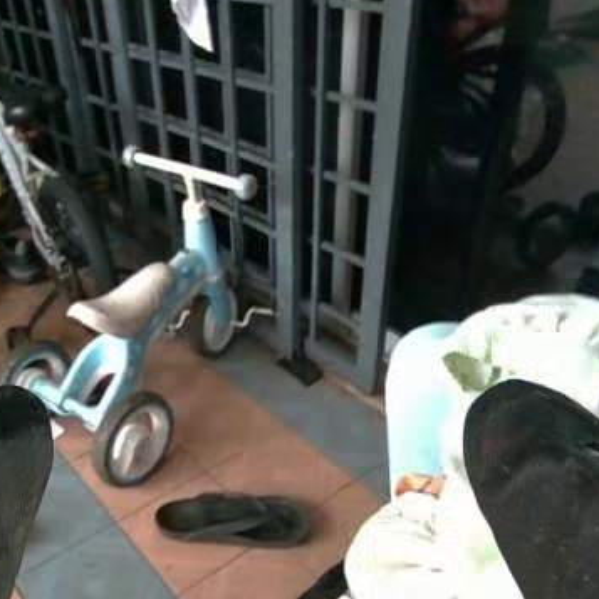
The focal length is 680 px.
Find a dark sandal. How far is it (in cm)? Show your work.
Location: (234, 515)
Edges: (156, 514), (311, 523)
Span in pixels = sqrt((311 - 156)^2 + (523 - 514)^2) = 155 px
Actual span ≈ 25.4 cm
Distance = focal length * actual span / span in pixels = 680 * 25.4 / 155 = 111.4 cm
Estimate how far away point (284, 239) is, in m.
1.289
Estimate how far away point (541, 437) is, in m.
0.084
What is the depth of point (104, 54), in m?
1.510
